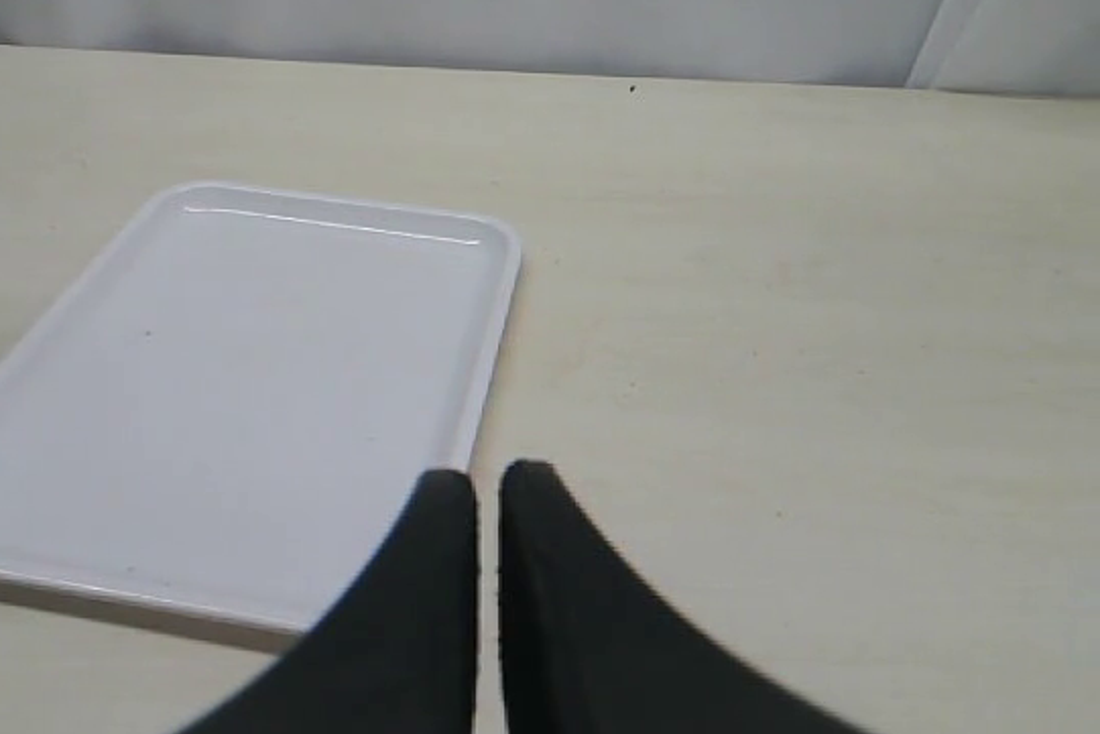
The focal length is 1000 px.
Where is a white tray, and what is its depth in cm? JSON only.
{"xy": [208, 436], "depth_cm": 39.3}
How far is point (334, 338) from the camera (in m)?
0.444
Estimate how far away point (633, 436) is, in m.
0.396
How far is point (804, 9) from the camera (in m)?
0.652
